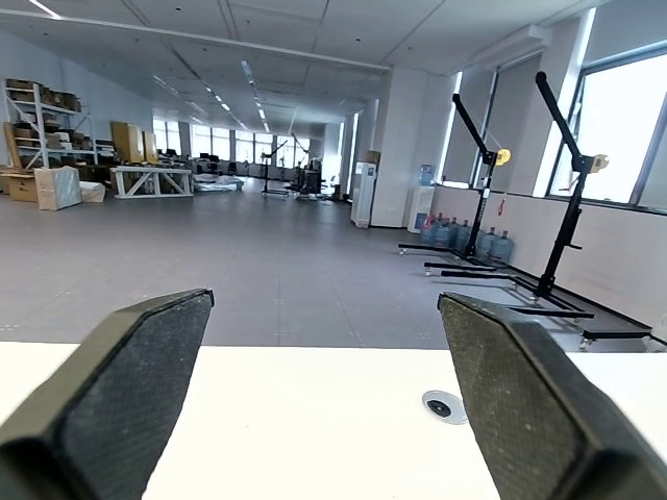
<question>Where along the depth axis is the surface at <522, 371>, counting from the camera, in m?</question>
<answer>0.065 m.</answer>
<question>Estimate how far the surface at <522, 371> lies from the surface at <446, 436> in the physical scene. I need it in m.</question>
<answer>0.326 m.</answer>
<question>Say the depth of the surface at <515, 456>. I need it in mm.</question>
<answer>69 mm.</answer>
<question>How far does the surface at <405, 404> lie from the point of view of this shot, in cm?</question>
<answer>37.5 cm.</answer>
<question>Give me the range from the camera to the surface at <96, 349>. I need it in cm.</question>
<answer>6.2 cm.</answer>
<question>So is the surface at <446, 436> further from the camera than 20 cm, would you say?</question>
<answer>Yep.</answer>
